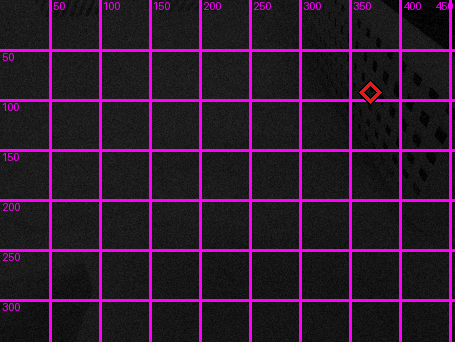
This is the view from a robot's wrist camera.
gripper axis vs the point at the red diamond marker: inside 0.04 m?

no

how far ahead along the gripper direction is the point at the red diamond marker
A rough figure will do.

Around 0.09 m forward.

